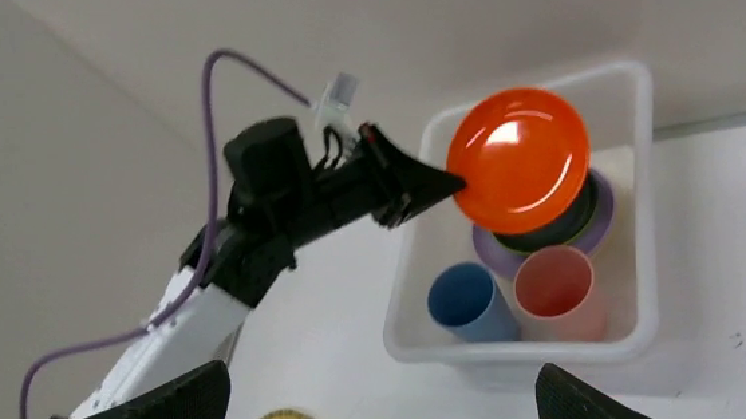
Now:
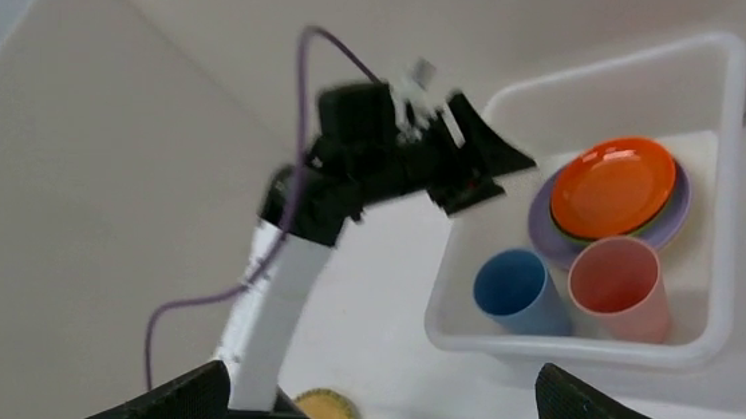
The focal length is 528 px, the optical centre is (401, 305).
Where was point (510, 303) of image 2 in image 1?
[463, 313]
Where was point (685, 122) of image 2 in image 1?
[604, 139]
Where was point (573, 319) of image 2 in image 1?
[521, 324]
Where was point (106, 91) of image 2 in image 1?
[43, 128]
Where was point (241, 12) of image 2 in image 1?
[181, 47]
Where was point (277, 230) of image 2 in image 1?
moved
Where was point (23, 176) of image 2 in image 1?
out of view
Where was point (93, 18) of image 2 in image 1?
[24, 54]
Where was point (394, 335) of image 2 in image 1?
[351, 352]
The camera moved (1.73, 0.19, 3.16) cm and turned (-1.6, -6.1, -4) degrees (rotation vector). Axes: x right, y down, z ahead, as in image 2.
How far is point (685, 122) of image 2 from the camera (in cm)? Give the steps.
Match in image 1: (604, 139)
Lens distortion: small
Corrected for the turn = (604, 139) rotated by (1.6, 6.1, 4) degrees = (686, 131)
Parallax in y = 131 − 122 = 9 px, too small to triangulate
Depth by eye ≈ 66.4 cm
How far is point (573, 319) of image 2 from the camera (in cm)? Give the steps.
Match in image 1: (521, 324)
Lens distortion: small
Corrected for the turn = (521, 324) rotated by (1.6, 6.1, 4) degrees = (580, 320)
Parallax in x = 580 − 573 = 7 px, too small to triangulate
Depth by eye ≈ 64.7 cm
